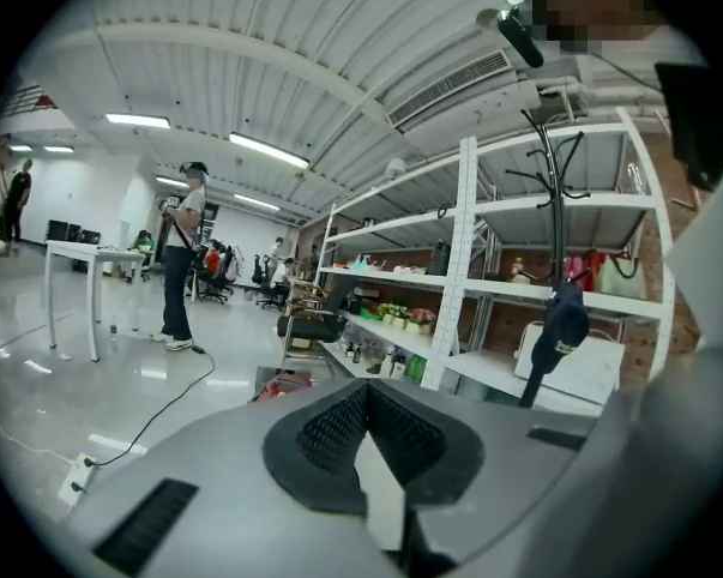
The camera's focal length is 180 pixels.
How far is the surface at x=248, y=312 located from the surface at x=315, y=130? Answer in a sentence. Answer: The actual distance between the surface at x=248, y=312 and the surface at x=315, y=130 is close to 328.5 cm.
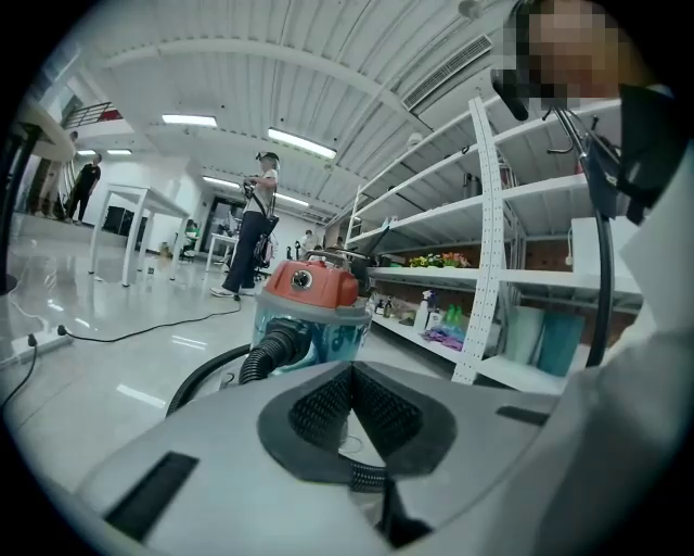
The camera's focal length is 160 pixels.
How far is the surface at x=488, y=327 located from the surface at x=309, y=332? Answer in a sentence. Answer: The actual distance between the surface at x=488, y=327 and the surface at x=309, y=332 is close to 77.8 cm.
